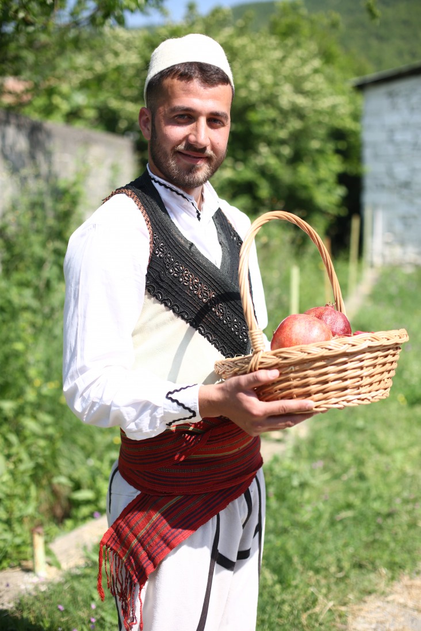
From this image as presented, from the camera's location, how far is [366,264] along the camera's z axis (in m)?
12.4

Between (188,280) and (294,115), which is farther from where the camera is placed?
(294,115)

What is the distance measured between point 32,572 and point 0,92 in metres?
4.18

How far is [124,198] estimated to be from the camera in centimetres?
143

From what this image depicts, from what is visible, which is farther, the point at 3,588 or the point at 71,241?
the point at 3,588

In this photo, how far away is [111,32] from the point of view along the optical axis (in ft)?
24.5

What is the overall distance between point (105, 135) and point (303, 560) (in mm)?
4299

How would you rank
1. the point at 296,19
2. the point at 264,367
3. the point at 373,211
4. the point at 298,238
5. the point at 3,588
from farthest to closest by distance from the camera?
the point at 296,19 > the point at 373,211 > the point at 298,238 > the point at 3,588 > the point at 264,367

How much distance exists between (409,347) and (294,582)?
13.1 ft

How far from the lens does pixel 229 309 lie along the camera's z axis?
1.51m

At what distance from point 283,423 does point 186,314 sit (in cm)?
37

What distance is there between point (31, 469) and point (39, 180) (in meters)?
2.42

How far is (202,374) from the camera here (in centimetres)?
147

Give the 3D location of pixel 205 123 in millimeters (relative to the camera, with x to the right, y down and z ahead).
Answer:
(-14, -480, 1466)

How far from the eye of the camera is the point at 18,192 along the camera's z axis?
14.2 ft

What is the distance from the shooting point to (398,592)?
270 centimetres

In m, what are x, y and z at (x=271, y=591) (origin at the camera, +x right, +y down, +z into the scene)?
(0.27, 1.21, 2.58)

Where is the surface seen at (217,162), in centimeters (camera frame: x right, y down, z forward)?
(2, -41, 155)

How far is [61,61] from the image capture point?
550 centimetres

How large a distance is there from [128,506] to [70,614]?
1.05 m

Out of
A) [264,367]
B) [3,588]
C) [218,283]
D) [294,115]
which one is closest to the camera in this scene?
[264,367]

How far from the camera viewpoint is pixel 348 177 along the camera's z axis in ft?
44.3

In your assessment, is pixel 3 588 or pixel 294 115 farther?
pixel 294 115
